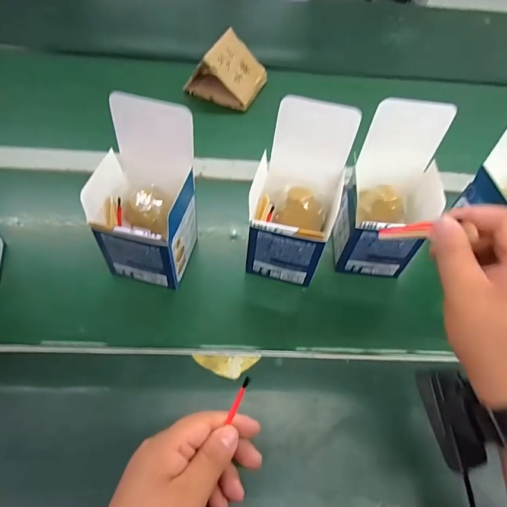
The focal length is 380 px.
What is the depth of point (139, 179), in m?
0.344
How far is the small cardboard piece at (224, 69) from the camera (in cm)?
63.5
